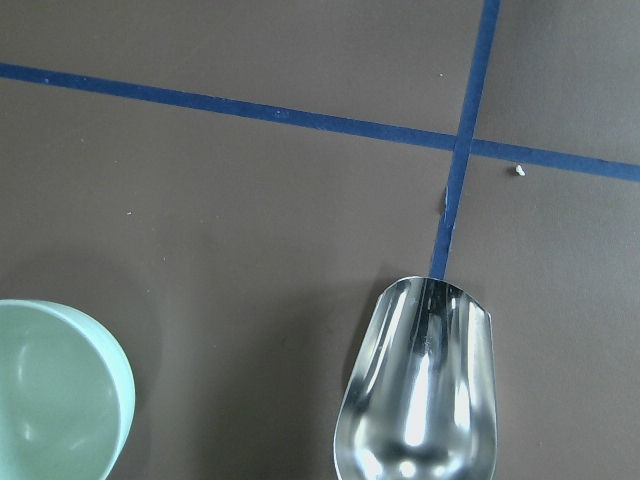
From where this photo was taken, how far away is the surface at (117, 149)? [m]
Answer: 0.321 meters
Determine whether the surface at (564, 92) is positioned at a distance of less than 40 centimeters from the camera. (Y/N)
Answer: Y
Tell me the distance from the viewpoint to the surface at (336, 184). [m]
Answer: 0.310 meters
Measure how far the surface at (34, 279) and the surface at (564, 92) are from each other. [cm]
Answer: 38.4 centimeters
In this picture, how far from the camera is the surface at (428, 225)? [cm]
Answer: 30.7 centimeters
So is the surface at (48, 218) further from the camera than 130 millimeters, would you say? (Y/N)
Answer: Y
